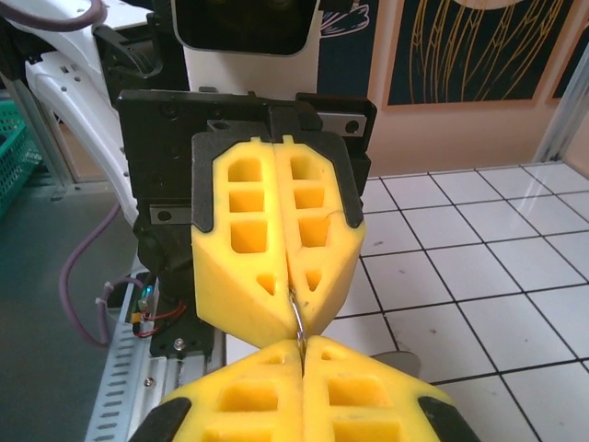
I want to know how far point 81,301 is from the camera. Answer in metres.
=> Around 0.476 metres.
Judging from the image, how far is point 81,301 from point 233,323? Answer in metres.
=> Straight line: 0.463 metres.
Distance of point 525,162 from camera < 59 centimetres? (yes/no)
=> no
